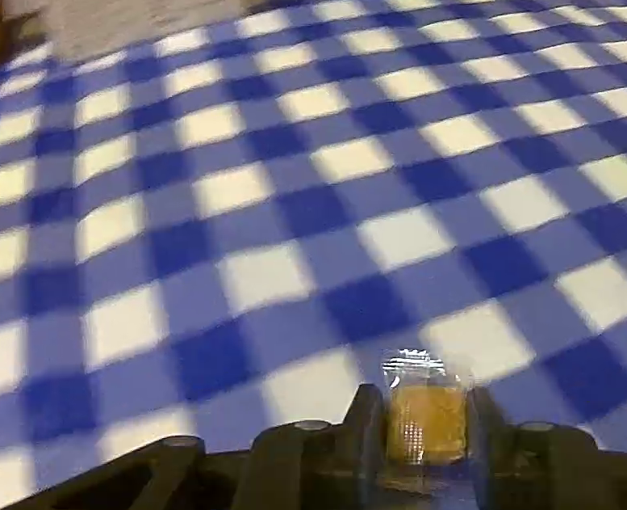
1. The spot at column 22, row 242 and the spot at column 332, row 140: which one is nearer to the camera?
The spot at column 22, row 242.
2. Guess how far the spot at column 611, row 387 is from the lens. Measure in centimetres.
17.3 cm.
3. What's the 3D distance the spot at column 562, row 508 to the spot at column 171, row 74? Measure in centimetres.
32.5 cm.
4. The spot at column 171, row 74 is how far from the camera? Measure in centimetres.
33.9 cm.
